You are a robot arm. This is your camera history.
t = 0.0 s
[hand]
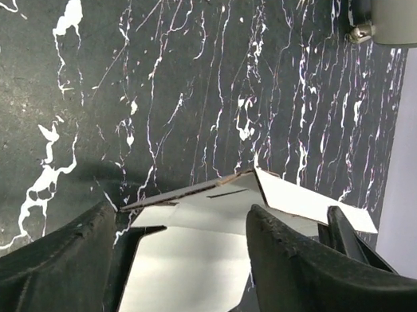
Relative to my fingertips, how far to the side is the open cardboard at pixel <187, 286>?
Right by 0.2 inches.

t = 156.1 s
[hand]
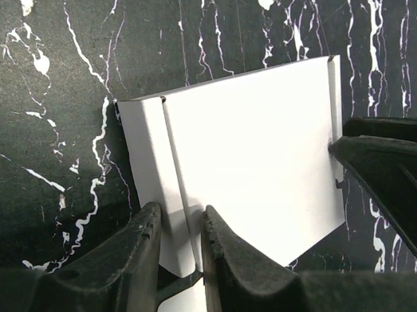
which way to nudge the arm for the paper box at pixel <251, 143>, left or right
Right.

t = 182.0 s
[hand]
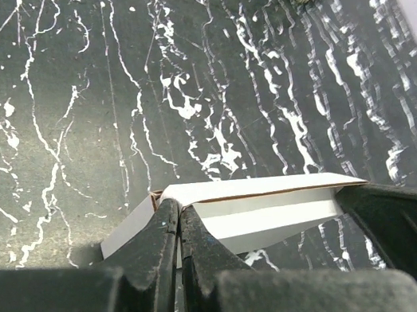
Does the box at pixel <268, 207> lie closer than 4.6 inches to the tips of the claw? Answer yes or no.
Yes.

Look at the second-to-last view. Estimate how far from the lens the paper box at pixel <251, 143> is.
Approximately 6.5 inches.

